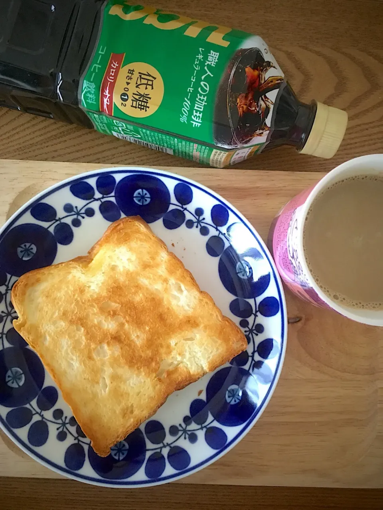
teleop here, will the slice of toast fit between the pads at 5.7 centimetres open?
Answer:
No.
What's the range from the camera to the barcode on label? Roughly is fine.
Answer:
Somewhere near 35 centimetres.
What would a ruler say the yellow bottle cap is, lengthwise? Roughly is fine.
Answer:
It's 3 centimetres long.
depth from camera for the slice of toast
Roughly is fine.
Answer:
Somewhere near 32 centimetres.
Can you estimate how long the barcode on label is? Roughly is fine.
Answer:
Roughly 4 centimetres.
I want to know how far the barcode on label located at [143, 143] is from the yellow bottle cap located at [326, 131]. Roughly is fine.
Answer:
11 centimetres
